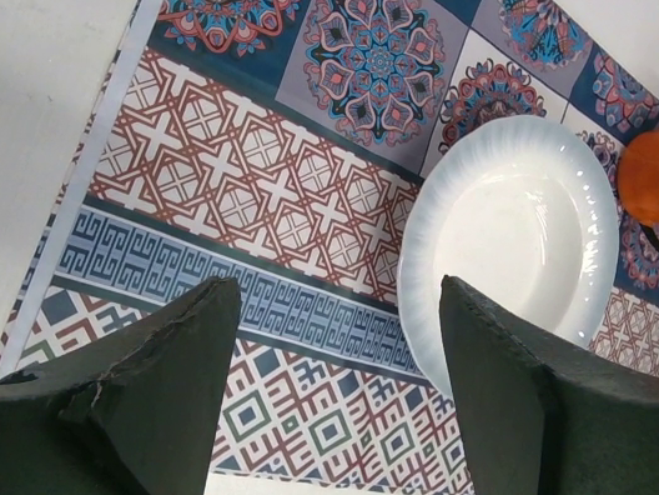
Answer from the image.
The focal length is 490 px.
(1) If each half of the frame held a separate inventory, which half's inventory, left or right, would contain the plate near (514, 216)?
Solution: right
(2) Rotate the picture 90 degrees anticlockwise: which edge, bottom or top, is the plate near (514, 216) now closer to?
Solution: top
